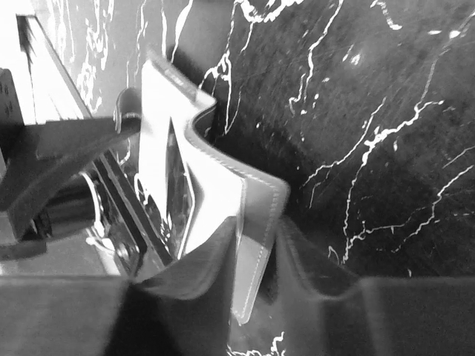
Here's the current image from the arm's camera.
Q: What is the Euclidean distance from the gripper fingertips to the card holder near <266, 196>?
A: Roughly 22 mm.
